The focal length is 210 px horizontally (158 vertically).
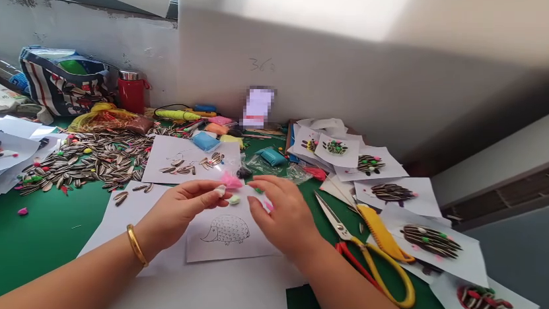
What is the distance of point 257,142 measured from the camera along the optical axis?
605 millimetres

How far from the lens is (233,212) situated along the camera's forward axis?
418 millimetres

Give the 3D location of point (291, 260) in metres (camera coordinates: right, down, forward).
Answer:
(0.017, 0.182, 0.327)

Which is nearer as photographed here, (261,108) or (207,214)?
(207,214)

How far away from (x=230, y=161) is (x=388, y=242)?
34.8 cm

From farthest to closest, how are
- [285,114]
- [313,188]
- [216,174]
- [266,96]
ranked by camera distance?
[285,114] → [266,96] → [313,188] → [216,174]

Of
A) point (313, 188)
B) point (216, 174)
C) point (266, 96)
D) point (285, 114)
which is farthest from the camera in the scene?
point (285, 114)

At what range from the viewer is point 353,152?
23.28 inches

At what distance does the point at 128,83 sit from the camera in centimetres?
45.2

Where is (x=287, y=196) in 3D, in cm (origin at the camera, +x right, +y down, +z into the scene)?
(1.5, 7.7, 33.4)

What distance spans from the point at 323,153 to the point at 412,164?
511 mm

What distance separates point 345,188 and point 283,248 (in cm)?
27.8

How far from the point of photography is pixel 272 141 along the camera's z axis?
628 millimetres

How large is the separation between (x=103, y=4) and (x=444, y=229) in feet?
3.038

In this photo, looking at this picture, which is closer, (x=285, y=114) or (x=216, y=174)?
(x=216, y=174)

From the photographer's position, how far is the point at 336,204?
51.6cm

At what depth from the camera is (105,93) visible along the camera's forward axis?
465 millimetres

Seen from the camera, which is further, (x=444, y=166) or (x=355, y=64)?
(x=444, y=166)

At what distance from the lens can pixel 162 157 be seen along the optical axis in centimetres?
44.0

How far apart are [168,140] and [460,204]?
873 mm

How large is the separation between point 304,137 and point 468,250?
0.398 metres

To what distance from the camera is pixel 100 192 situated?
0.357 m

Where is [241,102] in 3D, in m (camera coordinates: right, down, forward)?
(-0.100, -0.210, 0.617)
